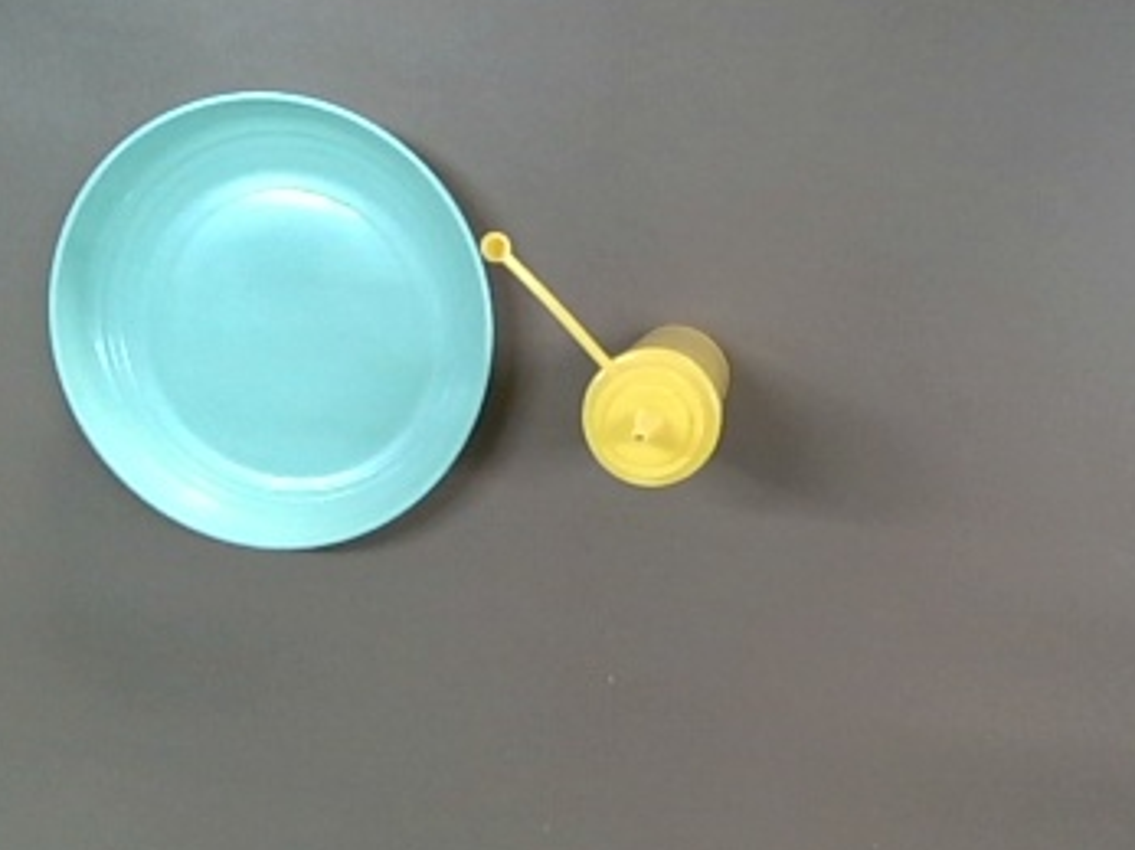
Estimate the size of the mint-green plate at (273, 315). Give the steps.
Actual size ≈ 19.8 cm
Opposite edges: (269, 96), (269, 547)
Apparent size = 547 − 96 = 451 px
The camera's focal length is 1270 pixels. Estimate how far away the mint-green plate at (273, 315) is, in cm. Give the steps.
Distance = focal length × actual size ÷ apparent size = 1270 × 19.8 ÷ 451 = 55.8 cm
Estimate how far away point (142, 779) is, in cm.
61.9
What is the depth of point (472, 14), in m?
0.549
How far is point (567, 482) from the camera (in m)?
0.581
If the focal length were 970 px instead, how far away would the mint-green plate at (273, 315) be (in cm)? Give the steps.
Distance = focal length × actual size ÷ apparent size = 970 × 19.8 ÷ 451 = 42.6 cm
